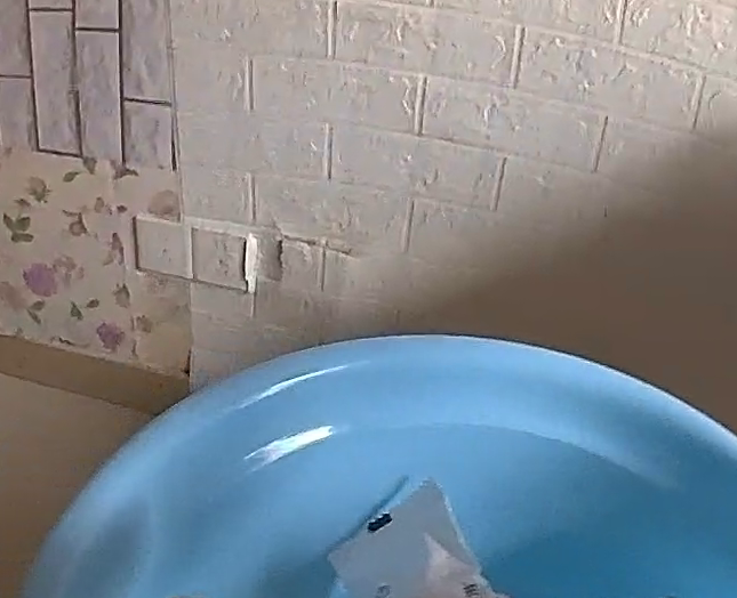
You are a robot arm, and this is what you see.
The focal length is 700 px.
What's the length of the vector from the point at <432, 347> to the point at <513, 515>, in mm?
about 71 millimeters
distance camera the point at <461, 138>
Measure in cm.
about 76.5 centimeters
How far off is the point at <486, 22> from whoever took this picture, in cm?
about 69.0 centimeters
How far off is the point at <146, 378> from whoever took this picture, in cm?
about 107.2 centimeters
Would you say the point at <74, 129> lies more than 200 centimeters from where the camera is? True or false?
false
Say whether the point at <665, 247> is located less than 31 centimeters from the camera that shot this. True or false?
false
